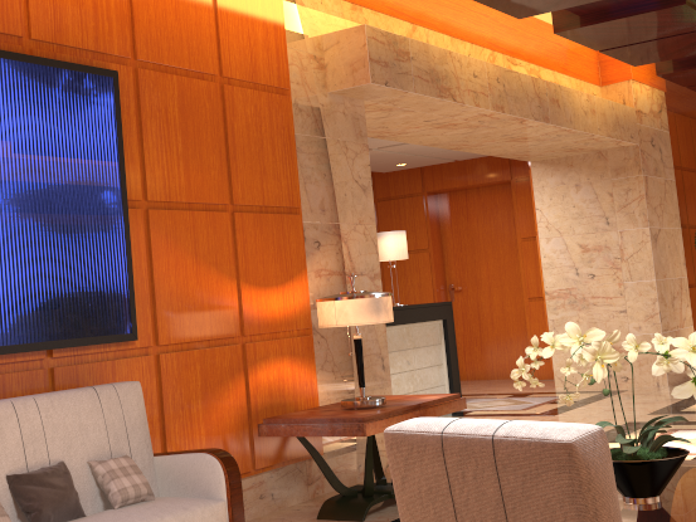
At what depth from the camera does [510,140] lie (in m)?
11.5

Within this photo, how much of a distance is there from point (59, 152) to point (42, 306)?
785mm

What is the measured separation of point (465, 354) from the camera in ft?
52.7

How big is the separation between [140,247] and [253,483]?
1.70 metres

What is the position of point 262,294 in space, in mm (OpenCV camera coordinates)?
(-534, 211, 6949)

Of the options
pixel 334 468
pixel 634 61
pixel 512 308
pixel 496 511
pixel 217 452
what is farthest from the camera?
pixel 512 308

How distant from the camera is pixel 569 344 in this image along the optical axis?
3.91 meters

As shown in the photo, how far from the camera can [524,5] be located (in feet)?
27.0

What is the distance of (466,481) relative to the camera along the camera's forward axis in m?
2.41

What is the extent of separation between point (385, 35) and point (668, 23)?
2701 millimetres

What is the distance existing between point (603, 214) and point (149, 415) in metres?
8.47

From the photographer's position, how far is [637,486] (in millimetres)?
3833

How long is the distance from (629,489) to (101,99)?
3.34 meters

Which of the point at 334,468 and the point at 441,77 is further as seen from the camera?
the point at 441,77

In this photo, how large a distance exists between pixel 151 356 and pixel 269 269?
1275mm

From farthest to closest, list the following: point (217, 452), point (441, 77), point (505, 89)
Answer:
point (505, 89) → point (441, 77) → point (217, 452)

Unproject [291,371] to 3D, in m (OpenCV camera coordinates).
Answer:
(-0.36, 0.70, 7.14)

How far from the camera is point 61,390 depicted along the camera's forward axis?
5405 mm

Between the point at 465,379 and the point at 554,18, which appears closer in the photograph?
the point at 554,18

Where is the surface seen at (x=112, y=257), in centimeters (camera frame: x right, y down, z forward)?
(-122, -2, 573)

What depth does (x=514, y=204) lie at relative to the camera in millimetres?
15290

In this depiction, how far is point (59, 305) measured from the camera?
5376 mm

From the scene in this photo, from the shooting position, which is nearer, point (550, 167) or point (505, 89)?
point (505, 89)
